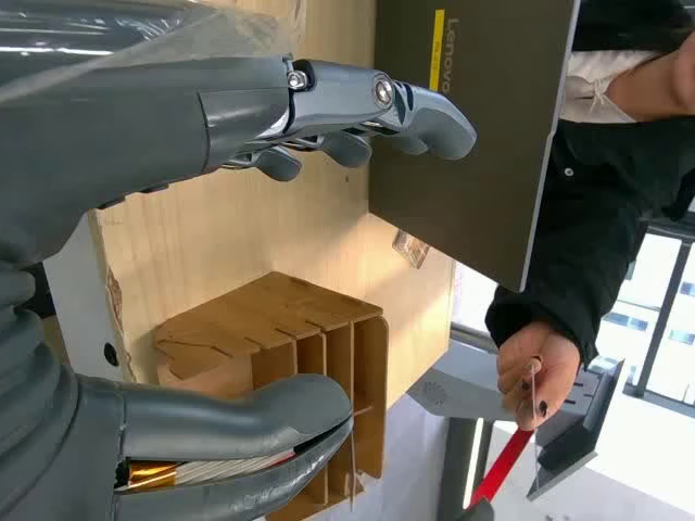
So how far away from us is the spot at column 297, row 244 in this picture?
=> Approximately 17.8 inches
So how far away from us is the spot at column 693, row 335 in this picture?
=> Approximately 101.4 inches
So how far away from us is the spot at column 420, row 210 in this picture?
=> Approximately 17.7 inches
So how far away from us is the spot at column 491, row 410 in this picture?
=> Approximately 49.7 inches
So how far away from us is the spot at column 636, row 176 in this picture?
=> Approximately 25.3 inches
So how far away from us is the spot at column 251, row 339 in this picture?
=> Approximately 13.1 inches
